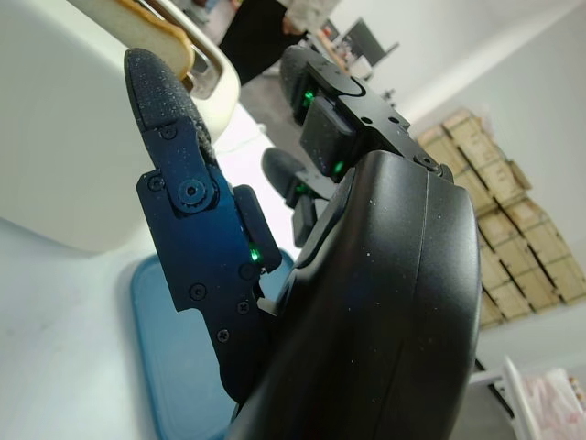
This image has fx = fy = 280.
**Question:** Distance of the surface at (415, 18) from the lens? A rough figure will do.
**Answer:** ~2.87 m

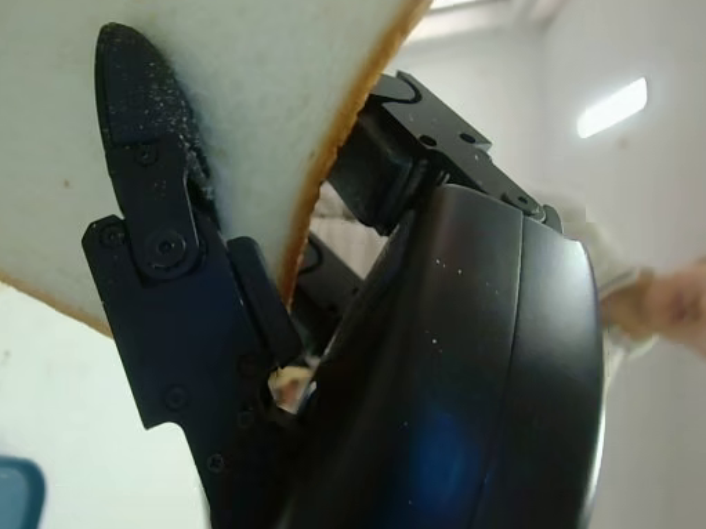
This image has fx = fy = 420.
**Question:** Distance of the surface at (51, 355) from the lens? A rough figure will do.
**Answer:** ~0.34 m

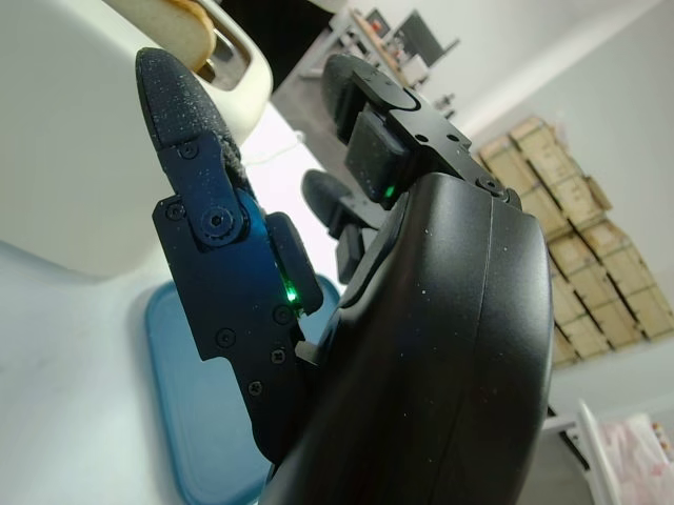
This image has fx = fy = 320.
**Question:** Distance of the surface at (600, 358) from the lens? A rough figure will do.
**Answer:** ~2.48 m

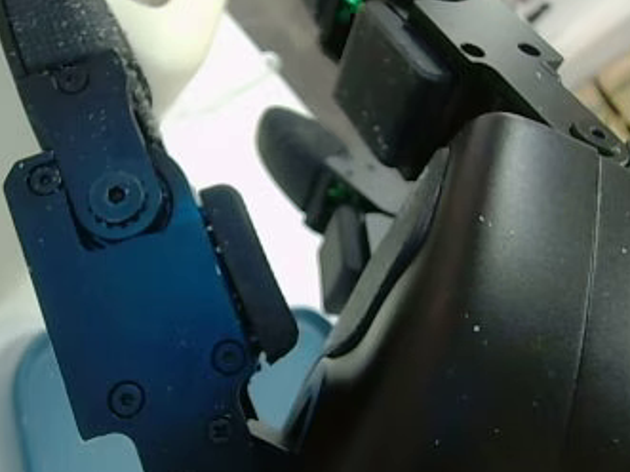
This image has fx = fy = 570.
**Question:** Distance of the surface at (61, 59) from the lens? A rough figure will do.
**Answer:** ~0.07 m

